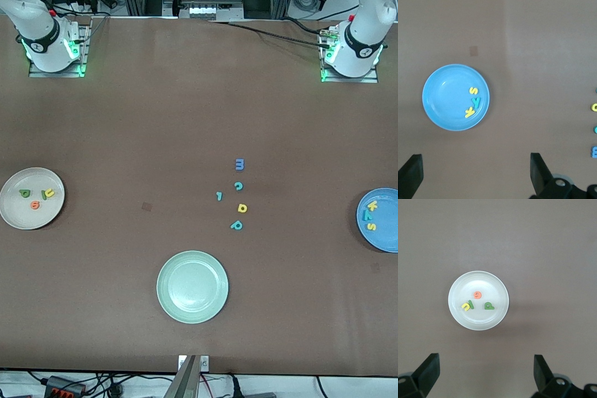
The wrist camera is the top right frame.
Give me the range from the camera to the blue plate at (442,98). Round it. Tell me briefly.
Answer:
It's roughly 0.56 metres from the lens.
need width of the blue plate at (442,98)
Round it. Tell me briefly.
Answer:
0.20 metres wide.
